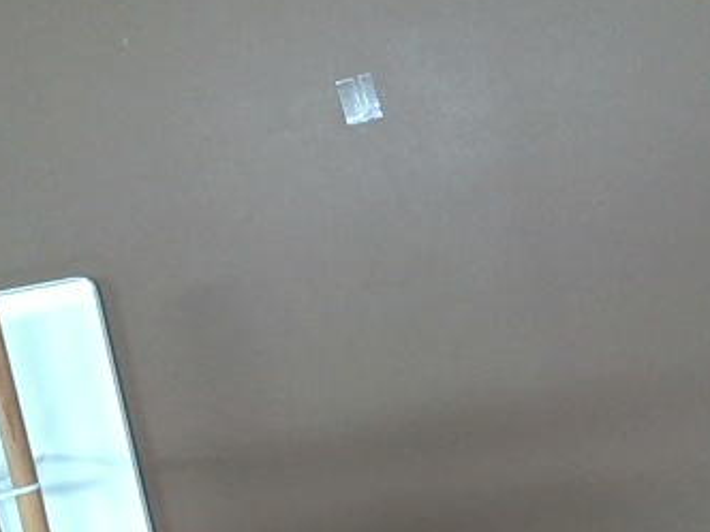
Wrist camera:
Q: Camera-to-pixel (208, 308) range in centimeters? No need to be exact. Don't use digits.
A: fifty-eight centimetres
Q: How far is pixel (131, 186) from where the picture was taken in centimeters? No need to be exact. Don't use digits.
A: fifty-eight centimetres
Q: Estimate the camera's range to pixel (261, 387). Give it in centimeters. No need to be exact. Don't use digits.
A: fifty-seven centimetres
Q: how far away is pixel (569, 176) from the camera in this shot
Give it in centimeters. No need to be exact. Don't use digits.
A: fifty-five centimetres
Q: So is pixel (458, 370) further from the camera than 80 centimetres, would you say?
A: no
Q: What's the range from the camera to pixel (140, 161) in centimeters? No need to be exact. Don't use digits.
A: fifty-eight centimetres
